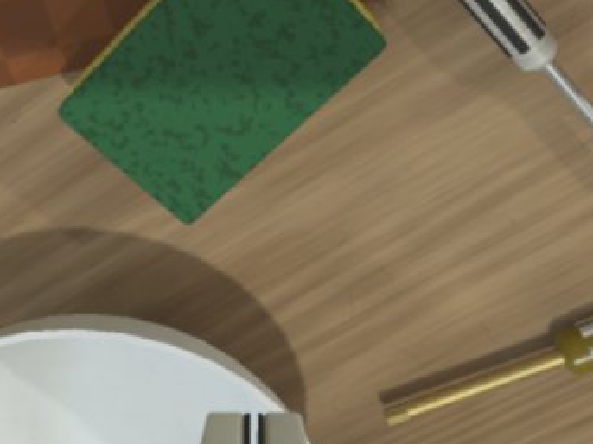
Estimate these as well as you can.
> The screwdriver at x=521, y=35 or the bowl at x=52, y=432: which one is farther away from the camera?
It would be the bowl.
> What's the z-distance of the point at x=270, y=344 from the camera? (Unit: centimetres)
35.6 cm, roughly.
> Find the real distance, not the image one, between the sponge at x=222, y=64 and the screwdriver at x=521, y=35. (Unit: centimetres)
10.0 cm or so.
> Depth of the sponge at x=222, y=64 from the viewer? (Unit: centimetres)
About 26.7 cm.
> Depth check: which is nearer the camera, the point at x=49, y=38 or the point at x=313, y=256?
The point at x=49, y=38 is closer to the camera.
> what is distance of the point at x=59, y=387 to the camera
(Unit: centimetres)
35.7 cm.
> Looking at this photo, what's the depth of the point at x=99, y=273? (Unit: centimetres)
33.6 cm from the camera.
